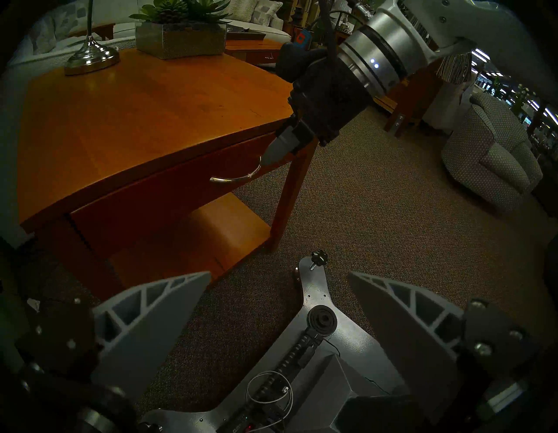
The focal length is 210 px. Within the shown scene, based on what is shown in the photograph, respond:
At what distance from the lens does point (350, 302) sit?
826 millimetres

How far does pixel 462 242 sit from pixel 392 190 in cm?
58.0

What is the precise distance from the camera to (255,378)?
20.15 inches

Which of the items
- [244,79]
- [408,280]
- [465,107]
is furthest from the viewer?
[465,107]

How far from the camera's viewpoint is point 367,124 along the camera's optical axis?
2114 mm

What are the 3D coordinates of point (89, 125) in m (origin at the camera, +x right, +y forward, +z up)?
(-0.256, 0.237, 0.124)

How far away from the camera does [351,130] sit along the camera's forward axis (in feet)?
6.273

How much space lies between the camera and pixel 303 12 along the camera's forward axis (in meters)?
2.900

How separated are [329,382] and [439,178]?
1.917m

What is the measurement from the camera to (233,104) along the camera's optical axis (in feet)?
1.144

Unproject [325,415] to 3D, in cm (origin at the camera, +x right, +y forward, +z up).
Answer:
(10.8, 41.2, -45.3)

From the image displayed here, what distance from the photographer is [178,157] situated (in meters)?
0.244

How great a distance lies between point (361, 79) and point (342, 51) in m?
0.037

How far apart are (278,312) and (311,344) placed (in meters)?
0.195

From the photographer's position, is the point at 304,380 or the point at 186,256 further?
the point at 186,256

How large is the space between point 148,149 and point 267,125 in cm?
18.2

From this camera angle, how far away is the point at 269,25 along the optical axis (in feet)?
8.299

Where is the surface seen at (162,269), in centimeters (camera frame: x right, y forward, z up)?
(-36.4, 63.4, -16.4)

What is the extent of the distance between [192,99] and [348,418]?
2.278ft

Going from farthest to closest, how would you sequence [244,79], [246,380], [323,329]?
[323,329] > [246,380] > [244,79]

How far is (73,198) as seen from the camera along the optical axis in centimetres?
17.0

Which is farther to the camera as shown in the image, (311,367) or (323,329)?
(323,329)

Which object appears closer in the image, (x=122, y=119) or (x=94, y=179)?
(x=94, y=179)
